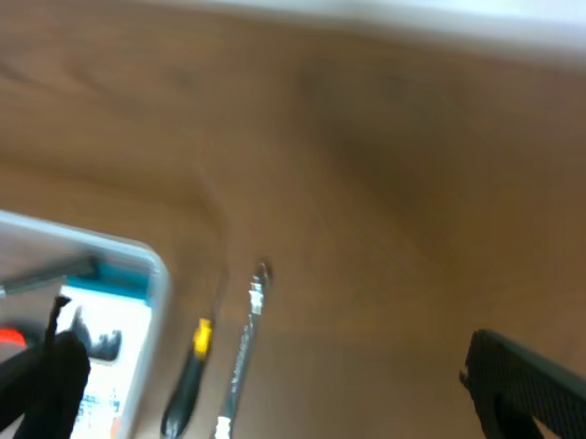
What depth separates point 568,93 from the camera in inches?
17.81

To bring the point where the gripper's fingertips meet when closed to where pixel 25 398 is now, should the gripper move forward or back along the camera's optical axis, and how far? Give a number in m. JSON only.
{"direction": "back", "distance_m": 0.024}

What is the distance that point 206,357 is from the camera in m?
0.351

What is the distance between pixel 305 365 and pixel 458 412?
14.5 centimetres

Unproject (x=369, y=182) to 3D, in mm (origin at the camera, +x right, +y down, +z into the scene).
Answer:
(77, -38, 405)

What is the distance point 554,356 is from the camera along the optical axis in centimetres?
38.5

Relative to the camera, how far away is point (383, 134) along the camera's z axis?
1.371 feet

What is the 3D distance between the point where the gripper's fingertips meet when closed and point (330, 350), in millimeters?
286

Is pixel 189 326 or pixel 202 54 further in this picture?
pixel 202 54

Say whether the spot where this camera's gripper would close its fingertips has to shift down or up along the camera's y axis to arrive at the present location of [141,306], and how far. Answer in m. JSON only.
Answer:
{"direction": "down", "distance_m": 0.043}

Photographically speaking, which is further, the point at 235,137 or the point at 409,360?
the point at 235,137

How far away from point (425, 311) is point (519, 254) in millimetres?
115

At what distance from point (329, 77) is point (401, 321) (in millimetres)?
261

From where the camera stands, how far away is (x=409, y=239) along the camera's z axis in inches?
15.59

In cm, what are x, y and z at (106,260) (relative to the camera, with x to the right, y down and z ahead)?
(-17.4, 3.8, 36.1)

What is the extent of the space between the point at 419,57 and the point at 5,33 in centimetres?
44.6

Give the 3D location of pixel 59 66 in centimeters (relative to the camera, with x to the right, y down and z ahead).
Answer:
(-24.4, -16.0, 39.7)

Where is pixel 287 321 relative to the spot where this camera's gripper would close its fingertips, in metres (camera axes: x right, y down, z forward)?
(-0.001, 0.060, 0.272)

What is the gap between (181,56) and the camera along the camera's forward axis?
1.359 feet

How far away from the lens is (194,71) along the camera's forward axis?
1.351 ft

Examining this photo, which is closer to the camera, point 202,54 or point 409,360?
point 409,360

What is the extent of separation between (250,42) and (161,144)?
0.150 m

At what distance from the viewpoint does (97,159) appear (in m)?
0.381

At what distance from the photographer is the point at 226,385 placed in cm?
34.8

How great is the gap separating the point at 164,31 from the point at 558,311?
0.494m
